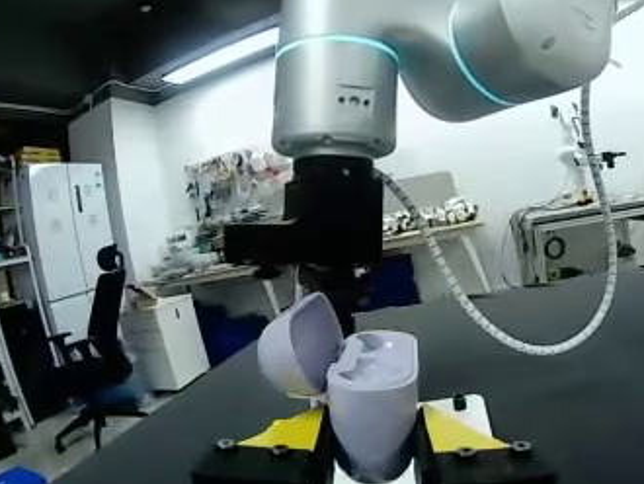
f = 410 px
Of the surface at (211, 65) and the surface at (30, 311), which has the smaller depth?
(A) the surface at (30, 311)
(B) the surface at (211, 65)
(A) the surface at (30, 311)
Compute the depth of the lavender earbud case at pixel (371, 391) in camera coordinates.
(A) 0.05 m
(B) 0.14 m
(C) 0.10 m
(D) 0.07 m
(C) 0.10 m
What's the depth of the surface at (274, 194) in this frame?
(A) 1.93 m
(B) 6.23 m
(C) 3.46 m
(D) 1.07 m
(C) 3.46 m
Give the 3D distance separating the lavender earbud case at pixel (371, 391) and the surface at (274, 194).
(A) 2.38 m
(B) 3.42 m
(B) 3.42 m
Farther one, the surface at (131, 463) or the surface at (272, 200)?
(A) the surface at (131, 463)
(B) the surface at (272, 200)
(B) the surface at (272, 200)
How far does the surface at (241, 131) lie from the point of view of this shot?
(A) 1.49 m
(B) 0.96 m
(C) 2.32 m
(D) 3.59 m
(D) 3.59 m
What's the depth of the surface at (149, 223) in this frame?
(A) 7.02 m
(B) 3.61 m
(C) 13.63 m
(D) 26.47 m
(B) 3.61 m
